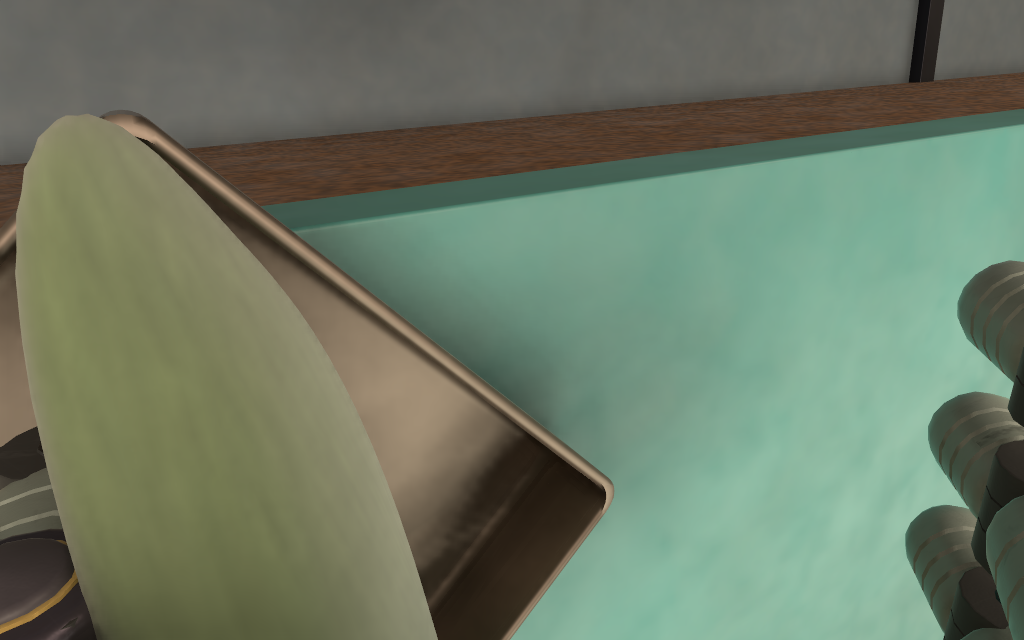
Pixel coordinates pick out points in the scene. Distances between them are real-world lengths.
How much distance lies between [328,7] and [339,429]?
102.6cm

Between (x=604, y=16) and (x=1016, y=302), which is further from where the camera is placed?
(x=604, y=16)

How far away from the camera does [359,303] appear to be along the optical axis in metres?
0.214

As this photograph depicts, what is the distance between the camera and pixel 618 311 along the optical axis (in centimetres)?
32.4

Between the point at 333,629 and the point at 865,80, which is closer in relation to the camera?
the point at 333,629

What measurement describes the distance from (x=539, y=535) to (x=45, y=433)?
0.213m

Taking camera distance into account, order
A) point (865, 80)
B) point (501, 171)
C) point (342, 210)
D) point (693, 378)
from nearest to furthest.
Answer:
point (342, 210)
point (693, 378)
point (501, 171)
point (865, 80)

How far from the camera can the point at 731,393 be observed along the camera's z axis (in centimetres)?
37.5

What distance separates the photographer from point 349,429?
18.0 centimetres

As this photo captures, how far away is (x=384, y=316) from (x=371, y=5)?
0.992 meters

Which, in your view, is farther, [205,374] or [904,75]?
[904,75]

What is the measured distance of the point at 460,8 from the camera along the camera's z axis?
3.724 feet

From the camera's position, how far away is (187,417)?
125 mm

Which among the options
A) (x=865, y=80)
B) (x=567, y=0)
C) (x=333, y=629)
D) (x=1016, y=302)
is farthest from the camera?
(x=865, y=80)

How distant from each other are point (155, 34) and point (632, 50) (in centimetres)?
78.9

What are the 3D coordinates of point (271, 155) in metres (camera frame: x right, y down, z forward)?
(-0.287, -0.196, 0.848)

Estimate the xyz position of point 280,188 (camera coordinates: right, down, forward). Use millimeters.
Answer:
(-191, -108, 585)

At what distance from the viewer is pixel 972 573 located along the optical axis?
0.177m

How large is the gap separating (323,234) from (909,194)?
326mm

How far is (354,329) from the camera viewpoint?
0.860ft

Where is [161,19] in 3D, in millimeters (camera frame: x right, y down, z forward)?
(-470, -403, 954)

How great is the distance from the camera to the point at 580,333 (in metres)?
0.318

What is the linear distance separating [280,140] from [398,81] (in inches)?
8.24
